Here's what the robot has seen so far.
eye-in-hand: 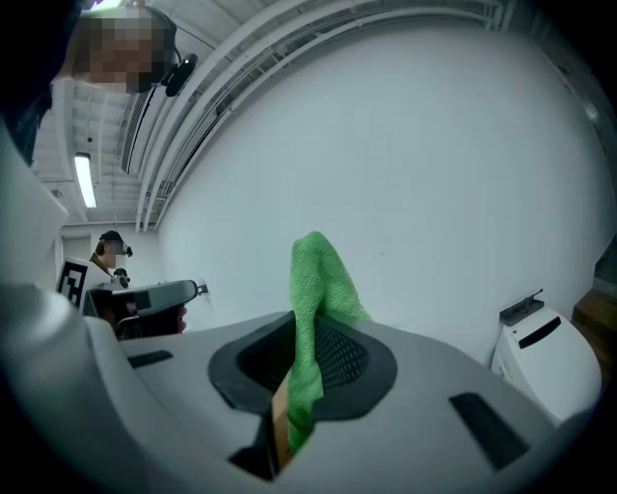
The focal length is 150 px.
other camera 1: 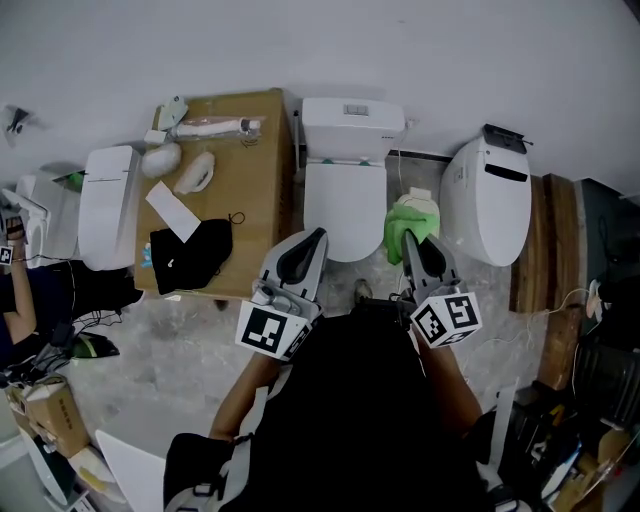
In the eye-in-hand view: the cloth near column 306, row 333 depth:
9.4 centimetres.
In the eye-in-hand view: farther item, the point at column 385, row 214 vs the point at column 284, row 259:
The point at column 284, row 259.
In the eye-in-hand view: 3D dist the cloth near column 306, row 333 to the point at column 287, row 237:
78.3 centimetres.
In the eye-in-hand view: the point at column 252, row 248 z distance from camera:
100.8 centimetres.
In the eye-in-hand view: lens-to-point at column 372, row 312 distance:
65.9 centimetres.
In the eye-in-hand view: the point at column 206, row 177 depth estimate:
129.1 centimetres.
